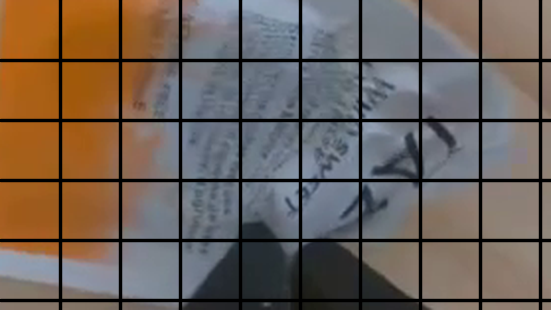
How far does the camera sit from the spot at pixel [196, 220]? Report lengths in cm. About 10.5 cm.
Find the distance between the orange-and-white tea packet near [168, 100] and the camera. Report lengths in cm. About 9.7 cm.
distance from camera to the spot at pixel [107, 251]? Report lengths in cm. About 10.5 cm.
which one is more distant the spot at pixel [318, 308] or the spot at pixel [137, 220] The spot at pixel [137, 220].
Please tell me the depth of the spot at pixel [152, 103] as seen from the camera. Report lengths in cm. About 9.7 cm.
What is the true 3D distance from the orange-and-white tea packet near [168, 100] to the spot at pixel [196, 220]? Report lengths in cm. About 2.1 cm.
